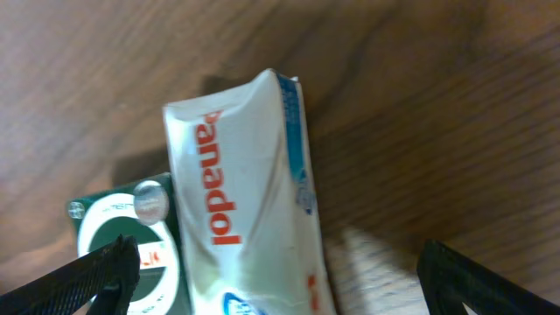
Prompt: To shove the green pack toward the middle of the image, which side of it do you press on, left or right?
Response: left

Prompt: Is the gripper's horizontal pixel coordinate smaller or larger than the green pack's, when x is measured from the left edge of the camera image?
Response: larger

